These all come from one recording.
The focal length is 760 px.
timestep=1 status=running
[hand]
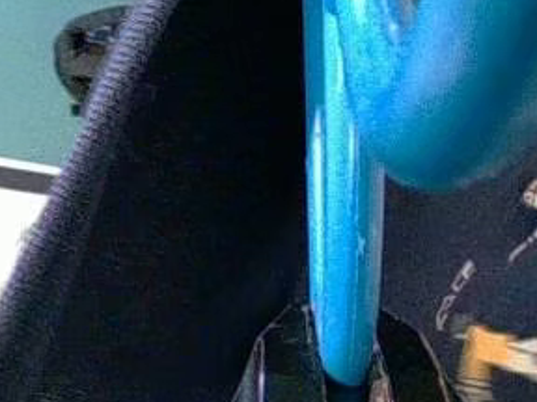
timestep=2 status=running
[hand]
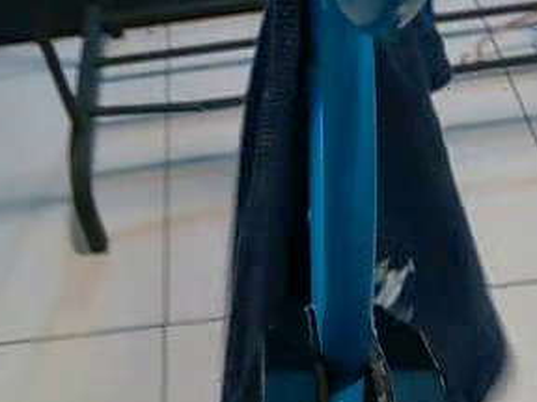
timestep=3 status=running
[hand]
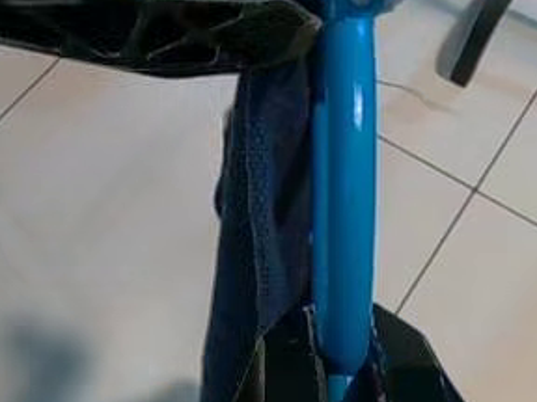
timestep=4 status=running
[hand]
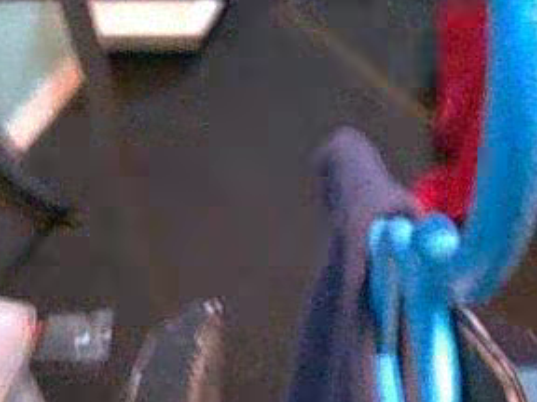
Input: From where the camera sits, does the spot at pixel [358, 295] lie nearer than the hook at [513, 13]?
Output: No.
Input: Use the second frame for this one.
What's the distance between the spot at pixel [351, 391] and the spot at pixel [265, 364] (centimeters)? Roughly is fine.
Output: 1 centimeter.
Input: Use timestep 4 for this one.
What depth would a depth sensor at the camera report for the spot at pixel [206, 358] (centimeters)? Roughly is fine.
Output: 9 centimeters.
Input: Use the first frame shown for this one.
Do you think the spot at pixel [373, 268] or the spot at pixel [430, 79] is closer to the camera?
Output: The spot at pixel [430, 79].
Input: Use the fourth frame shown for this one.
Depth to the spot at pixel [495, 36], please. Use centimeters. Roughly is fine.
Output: 8 centimeters.
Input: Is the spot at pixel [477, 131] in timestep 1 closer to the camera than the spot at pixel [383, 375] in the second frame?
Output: Yes.
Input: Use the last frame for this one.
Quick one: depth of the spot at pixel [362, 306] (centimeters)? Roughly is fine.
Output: 12 centimeters.
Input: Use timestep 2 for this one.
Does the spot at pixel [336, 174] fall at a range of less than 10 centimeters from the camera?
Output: Yes.
